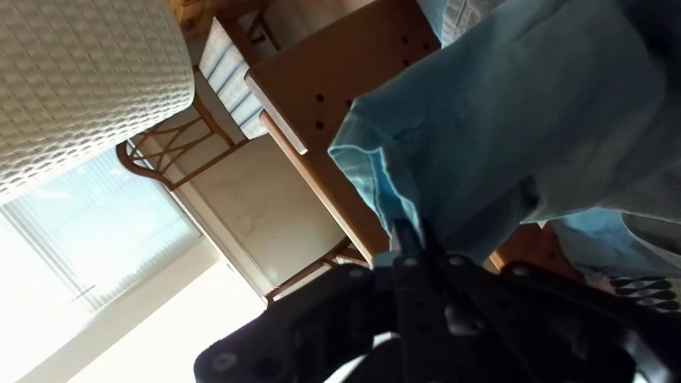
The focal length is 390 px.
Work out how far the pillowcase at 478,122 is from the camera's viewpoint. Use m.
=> It's 0.172 m away.
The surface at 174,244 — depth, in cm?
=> The depth is 215.8 cm.
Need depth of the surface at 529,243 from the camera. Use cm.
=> Roughly 70.8 cm.
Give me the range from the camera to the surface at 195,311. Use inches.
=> Maybe 85.0 in.
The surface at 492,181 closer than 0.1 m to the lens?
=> Nope.
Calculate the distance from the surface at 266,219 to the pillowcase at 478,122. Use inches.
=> 87.9 in or so.
